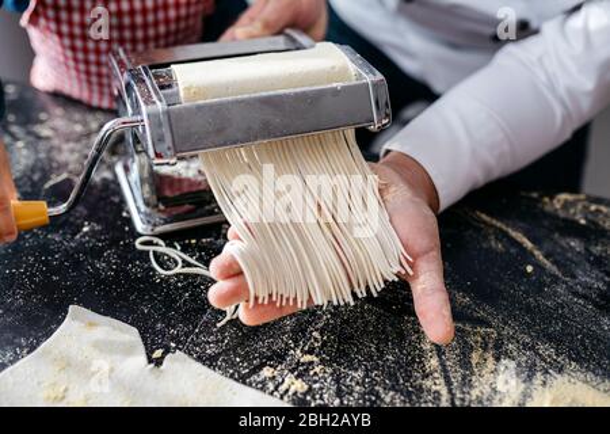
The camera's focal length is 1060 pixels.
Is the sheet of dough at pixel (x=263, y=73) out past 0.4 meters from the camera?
yes
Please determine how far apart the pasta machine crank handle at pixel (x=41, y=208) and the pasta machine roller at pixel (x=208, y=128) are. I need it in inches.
I'd say 6.5 inches.
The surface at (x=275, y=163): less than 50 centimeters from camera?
no
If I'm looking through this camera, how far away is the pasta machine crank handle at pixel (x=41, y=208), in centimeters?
It's 84.7 centimeters away.
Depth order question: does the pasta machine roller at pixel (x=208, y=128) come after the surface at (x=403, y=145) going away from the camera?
no
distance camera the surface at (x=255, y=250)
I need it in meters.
Depth: 0.794 meters.
